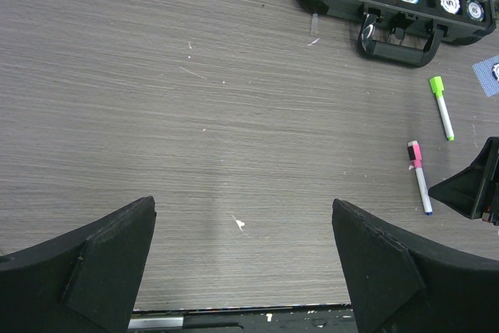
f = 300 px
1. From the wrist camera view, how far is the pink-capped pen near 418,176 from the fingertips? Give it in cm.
39.7 centimeters
